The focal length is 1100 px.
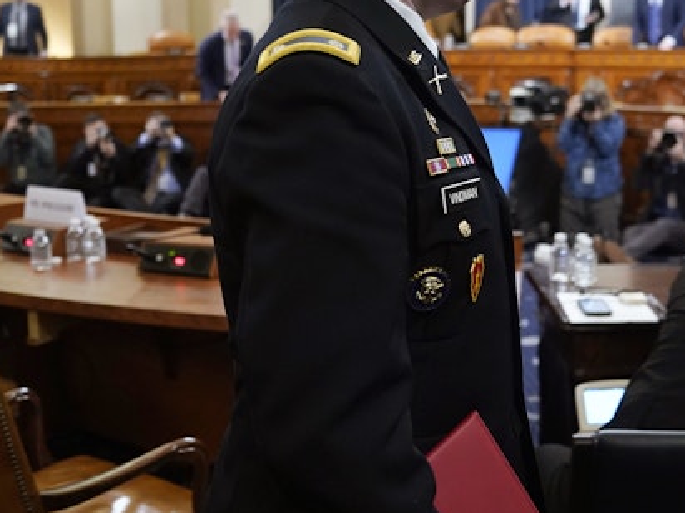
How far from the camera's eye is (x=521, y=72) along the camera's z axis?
8.14 metres

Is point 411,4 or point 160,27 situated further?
point 160,27

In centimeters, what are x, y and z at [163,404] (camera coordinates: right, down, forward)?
(-50, 42, 320)

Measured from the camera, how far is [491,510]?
1045mm

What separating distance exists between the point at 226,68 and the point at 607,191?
3.38m

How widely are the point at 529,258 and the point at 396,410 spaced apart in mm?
5699

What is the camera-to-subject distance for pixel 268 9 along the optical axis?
431 inches

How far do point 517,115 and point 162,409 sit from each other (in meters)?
3.98

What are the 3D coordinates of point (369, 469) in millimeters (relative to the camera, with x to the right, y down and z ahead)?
(22, 162, 844)

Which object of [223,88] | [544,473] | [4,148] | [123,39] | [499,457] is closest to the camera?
[499,457]

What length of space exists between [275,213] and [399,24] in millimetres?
257

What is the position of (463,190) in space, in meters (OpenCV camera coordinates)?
(0.11, -0.06, 0.98)

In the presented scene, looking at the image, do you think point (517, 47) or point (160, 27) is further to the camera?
point (160, 27)

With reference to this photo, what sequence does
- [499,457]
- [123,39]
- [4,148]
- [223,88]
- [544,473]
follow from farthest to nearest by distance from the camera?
1. [123,39]
2. [223,88]
3. [4,148]
4. [544,473]
5. [499,457]

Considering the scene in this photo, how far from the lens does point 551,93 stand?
6.82m

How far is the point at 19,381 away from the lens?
3442mm

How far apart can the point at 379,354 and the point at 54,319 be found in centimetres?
218

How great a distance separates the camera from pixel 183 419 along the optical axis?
314 centimetres

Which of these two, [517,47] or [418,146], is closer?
[418,146]

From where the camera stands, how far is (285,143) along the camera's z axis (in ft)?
2.87

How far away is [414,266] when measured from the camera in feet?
3.16

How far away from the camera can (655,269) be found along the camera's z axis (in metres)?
3.32

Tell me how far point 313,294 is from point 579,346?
2039 mm
